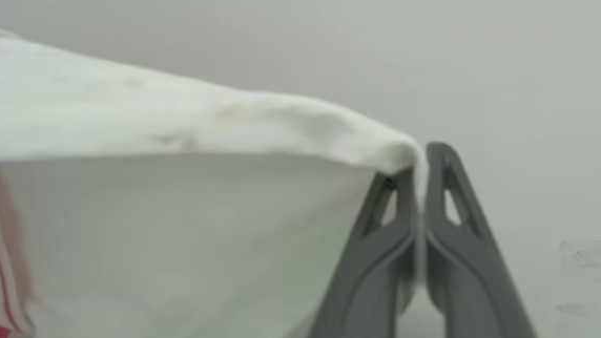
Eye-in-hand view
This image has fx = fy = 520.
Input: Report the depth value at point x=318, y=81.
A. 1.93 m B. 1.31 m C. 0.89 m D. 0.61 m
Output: D. 0.61 m
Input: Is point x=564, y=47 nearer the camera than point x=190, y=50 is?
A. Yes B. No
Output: A. Yes
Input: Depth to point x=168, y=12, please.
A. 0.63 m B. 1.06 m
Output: A. 0.63 m
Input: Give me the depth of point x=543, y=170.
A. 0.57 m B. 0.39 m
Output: A. 0.57 m
